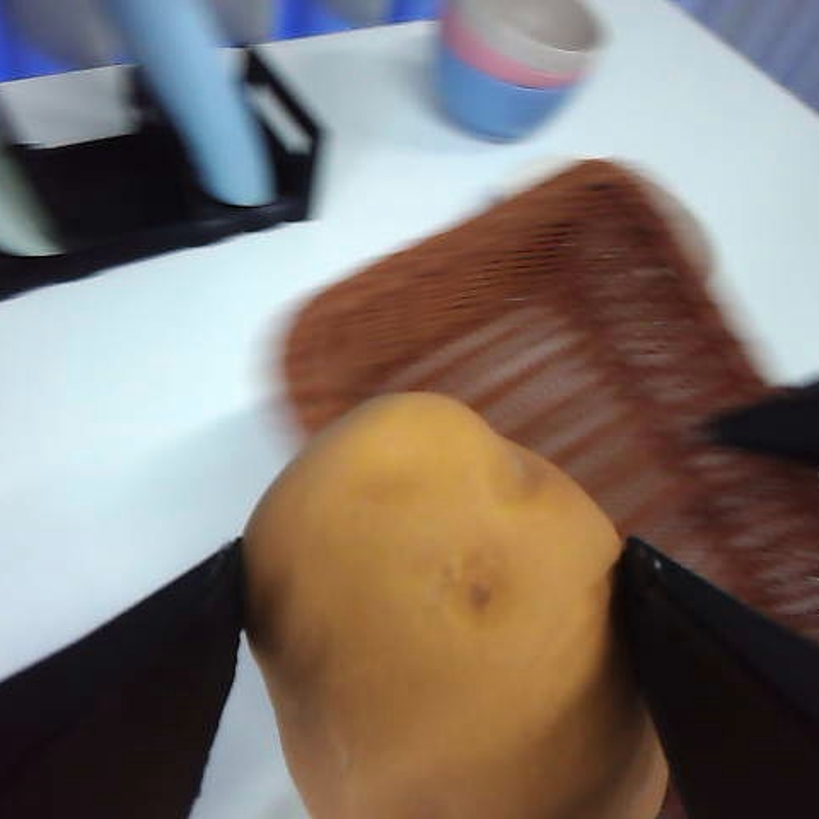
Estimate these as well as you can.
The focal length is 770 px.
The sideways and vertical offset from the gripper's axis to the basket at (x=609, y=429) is 9.7 centimeters right and 8.7 centimeters down.
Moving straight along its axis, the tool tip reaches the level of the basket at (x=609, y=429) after 28.0 centimeters.
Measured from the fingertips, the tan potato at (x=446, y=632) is 2.8 centimeters away.
